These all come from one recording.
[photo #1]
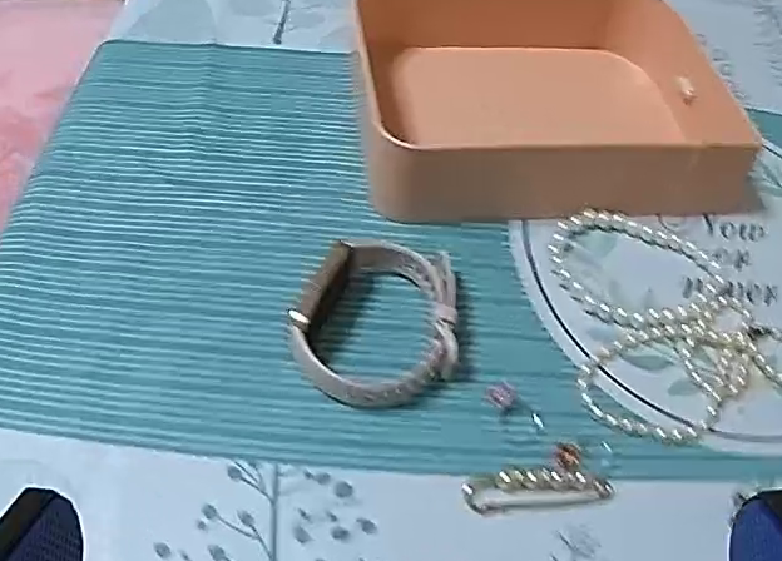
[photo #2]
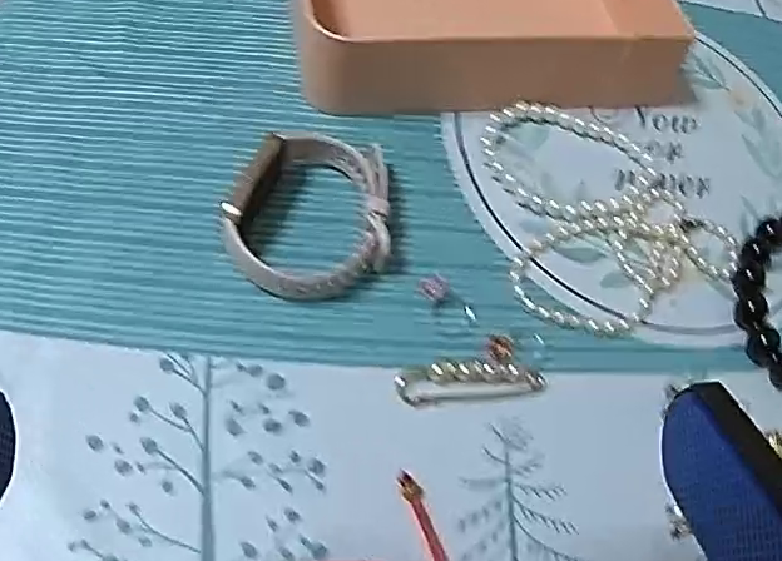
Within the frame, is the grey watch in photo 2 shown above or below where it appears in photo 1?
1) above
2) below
1
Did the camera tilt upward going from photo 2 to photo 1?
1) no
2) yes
2
